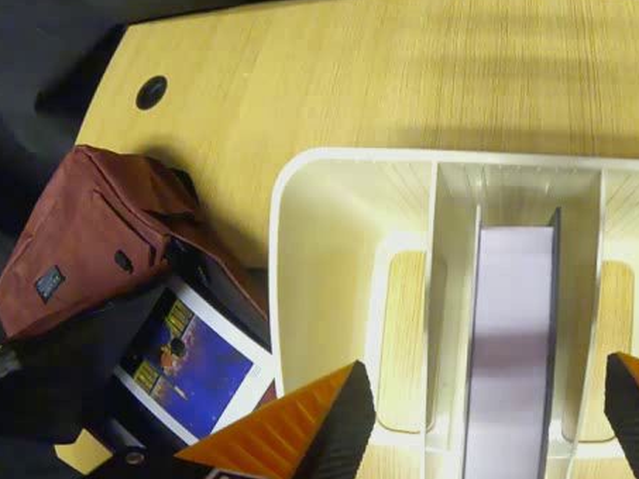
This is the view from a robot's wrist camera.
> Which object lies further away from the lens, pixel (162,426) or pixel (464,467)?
Pixel (162,426).
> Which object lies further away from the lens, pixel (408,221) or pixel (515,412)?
Pixel (408,221).
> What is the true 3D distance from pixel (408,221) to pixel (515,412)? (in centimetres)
About 22.0 centimetres.
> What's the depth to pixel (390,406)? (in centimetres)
About 37.8 centimetres.
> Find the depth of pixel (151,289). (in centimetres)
About 39.7 centimetres.
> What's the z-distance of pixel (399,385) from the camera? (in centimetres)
About 37.6 centimetres.
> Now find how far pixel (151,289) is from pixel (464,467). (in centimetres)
About 32.6 centimetres.
